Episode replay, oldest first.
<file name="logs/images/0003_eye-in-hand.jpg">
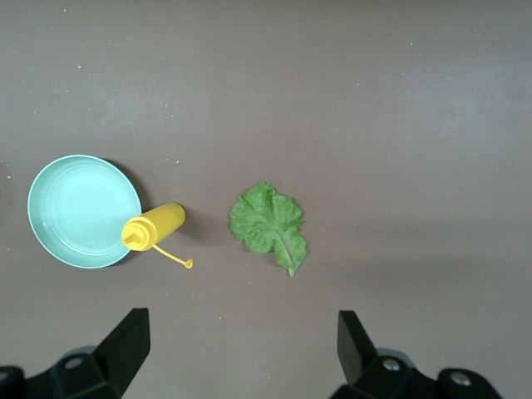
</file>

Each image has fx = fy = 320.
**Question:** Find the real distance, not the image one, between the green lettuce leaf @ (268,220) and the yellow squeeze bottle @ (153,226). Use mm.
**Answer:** approx. 199 millimeters

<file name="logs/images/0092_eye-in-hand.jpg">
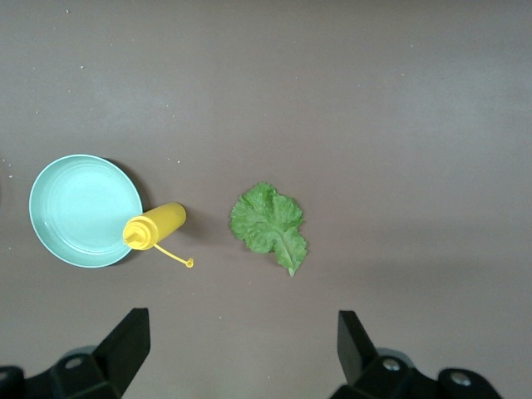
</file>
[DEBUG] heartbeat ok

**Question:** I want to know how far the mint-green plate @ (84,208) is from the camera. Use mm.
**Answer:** approx. 568 millimeters

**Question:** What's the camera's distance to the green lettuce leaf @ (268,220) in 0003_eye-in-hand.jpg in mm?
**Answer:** approx. 550 millimeters

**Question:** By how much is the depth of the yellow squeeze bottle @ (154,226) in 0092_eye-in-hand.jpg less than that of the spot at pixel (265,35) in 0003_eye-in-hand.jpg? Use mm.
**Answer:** 90 millimeters

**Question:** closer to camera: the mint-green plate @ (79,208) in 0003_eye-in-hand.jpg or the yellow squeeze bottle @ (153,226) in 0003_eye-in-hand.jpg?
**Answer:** the yellow squeeze bottle

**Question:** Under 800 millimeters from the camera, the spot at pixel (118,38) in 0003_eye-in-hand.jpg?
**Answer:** yes

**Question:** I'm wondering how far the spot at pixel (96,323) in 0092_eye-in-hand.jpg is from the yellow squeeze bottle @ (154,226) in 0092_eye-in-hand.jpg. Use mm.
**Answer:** approx. 323 millimeters

